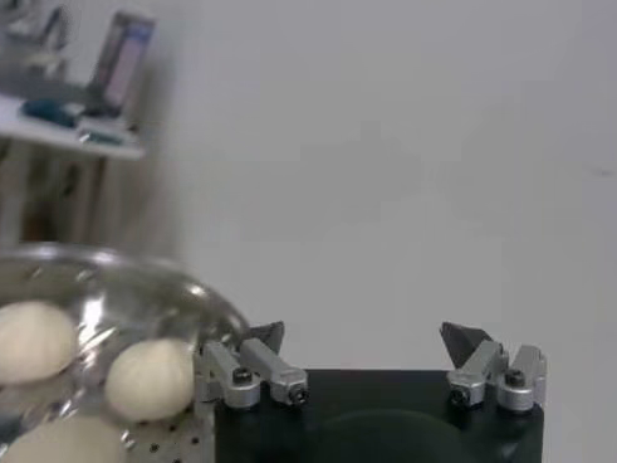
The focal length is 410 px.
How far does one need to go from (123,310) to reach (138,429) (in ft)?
0.48

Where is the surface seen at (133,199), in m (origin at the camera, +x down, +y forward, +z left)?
(-0.093, 1.244, 0.505)

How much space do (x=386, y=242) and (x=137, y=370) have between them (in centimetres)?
29.0

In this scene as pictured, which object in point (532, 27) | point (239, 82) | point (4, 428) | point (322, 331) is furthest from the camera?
point (239, 82)

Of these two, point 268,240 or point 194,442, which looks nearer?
point 194,442

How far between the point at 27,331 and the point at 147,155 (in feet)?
3.00

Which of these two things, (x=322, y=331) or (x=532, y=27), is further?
(x=322, y=331)

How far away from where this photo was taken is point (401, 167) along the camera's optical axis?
48.0cm

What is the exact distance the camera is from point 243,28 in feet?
2.74

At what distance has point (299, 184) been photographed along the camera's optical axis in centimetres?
64.0

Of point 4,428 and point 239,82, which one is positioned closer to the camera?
point 4,428

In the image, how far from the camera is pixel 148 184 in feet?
3.82

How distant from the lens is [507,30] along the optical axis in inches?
15.24

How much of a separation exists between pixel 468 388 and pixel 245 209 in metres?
0.65

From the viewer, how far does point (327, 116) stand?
59.9 cm

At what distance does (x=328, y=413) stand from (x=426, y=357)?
32.6 cm

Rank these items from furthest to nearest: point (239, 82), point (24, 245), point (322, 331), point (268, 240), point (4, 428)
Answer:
point (239, 82) → point (268, 240) → point (322, 331) → point (24, 245) → point (4, 428)

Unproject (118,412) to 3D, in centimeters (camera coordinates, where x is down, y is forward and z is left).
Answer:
(14.8, 35.1, 15.5)

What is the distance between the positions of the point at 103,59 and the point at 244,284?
811 mm

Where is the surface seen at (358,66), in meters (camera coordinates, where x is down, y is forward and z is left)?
(-0.223, 0.553, -0.069)

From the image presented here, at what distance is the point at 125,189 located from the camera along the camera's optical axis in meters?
1.31

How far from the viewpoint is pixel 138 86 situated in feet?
3.50

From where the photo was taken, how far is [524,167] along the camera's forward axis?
0.37 metres
